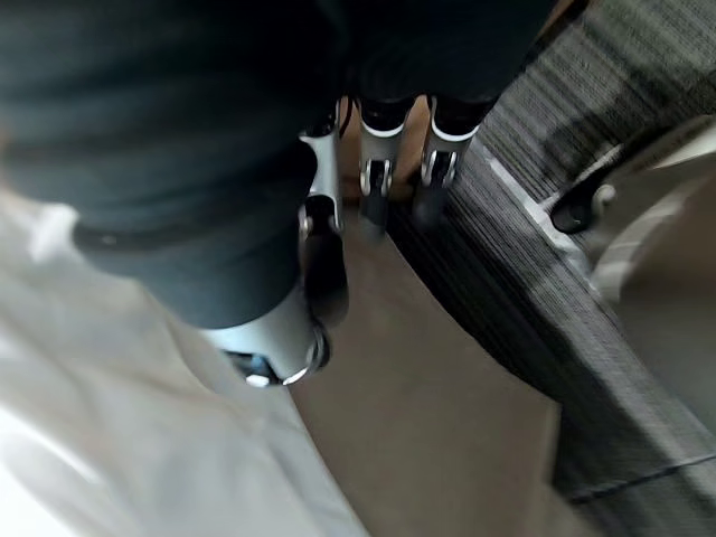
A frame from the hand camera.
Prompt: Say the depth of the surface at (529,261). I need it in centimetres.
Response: About 59.4 centimetres

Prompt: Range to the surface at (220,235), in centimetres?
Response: About 6.1 centimetres

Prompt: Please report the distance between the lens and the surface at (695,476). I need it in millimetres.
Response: About 490 millimetres

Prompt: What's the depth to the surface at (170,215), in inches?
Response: About 2.2 inches

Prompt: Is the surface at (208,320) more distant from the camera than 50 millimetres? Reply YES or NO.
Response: YES

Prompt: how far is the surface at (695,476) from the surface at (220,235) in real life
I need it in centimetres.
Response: About 75.5 centimetres

